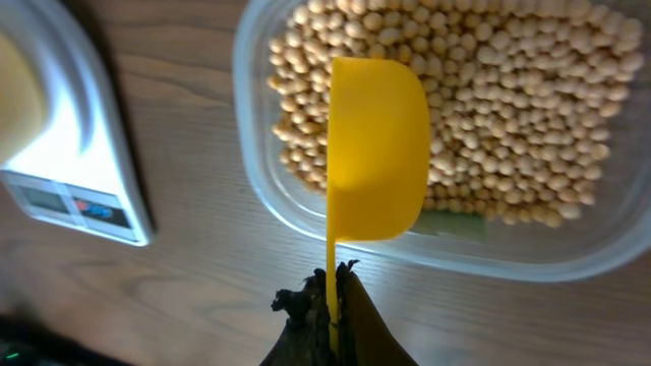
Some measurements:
distance from camera to the surface at (580, 126) (inches)	5
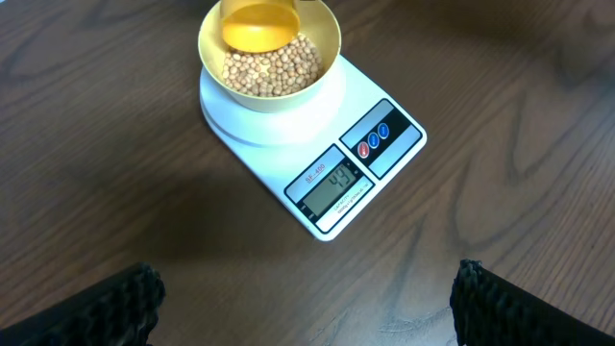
distance from camera to the surface at (140, 228) (inches)	11
